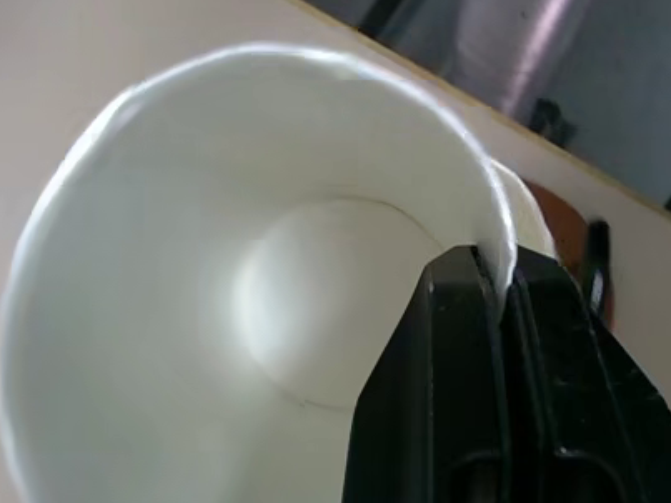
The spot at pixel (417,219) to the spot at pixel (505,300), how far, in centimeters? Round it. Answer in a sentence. My estimate is 7 centimetres.
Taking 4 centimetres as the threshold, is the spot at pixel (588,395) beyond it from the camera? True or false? True.
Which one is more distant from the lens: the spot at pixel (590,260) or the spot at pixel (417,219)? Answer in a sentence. I think the spot at pixel (590,260).
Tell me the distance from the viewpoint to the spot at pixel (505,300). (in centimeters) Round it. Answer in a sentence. Its depth is about 7 centimetres.
